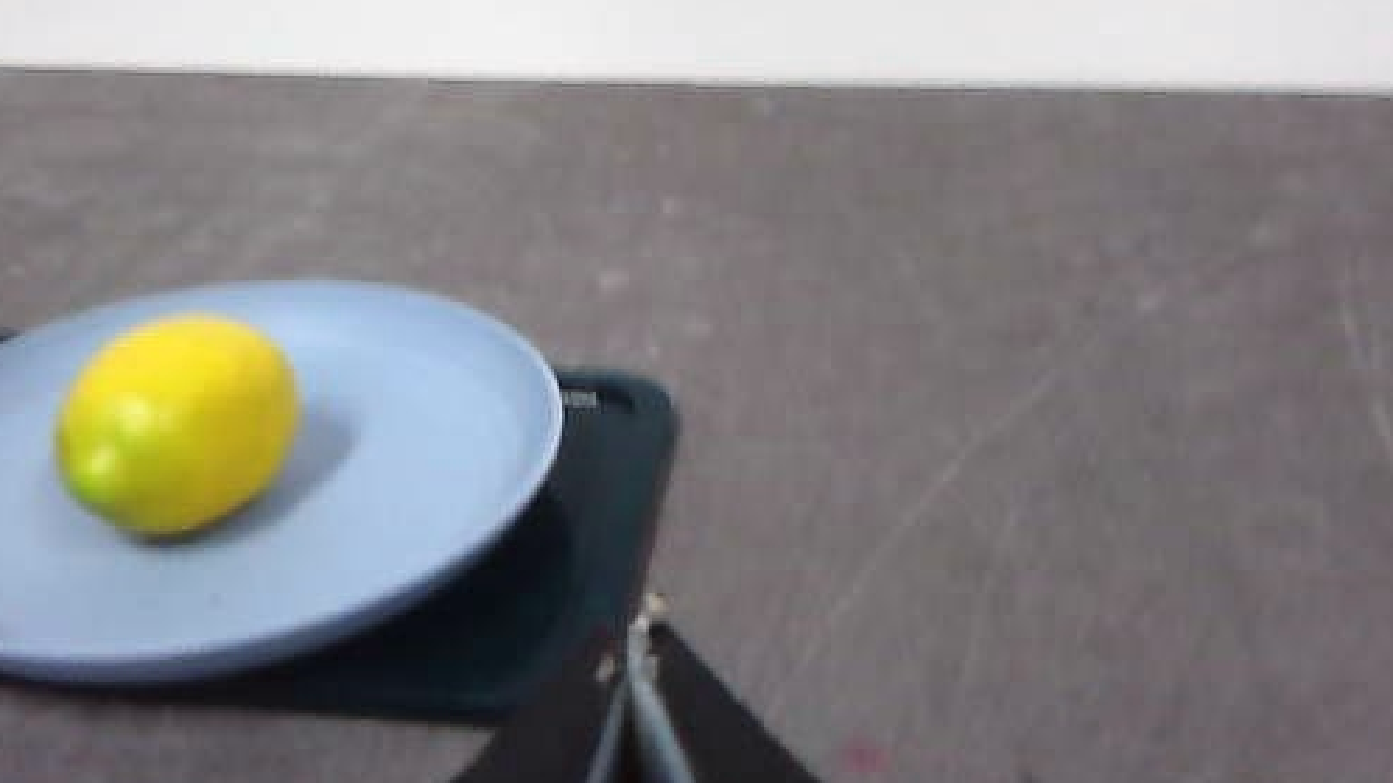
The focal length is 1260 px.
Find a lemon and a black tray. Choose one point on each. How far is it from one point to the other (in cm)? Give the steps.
Lemon: at (174, 429), depth: about 32.7 cm
Black tray: at (474, 650), depth: about 31.8 cm
Difference across the image: about 9.6 cm
Depth difference = 32.7 - 31.8 = 0.9 cm
Total distance = sqrt(difference across the image^2 + depth difference^2) = sqrt(9.6^2 + 0.9^2) = 9.6 cm
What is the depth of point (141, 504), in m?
0.33
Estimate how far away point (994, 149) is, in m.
0.63
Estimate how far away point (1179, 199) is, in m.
0.57
